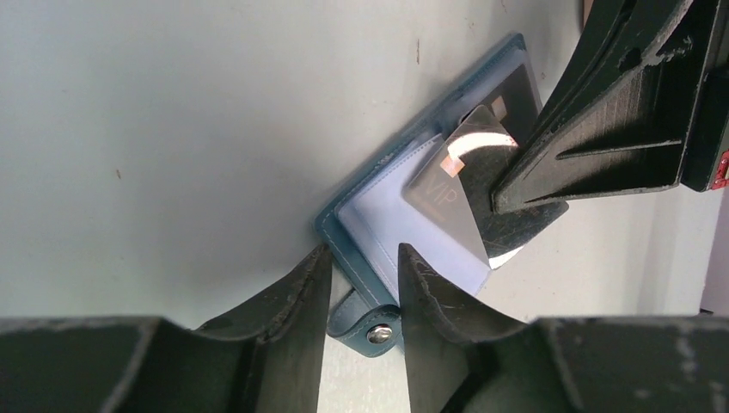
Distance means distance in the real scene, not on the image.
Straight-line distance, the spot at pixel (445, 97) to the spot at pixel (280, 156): 9 centimeters.
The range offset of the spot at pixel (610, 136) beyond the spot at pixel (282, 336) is 10 centimeters.
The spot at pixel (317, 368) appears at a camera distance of 10 centimeters.
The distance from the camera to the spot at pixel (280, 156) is 13 centimeters.
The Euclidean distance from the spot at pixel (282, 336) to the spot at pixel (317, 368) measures 5 centimeters.
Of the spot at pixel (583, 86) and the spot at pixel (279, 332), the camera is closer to the spot at pixel (279, 332).
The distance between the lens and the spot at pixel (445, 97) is 18 centimeters.
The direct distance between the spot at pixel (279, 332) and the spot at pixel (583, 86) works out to 16 centimeters.
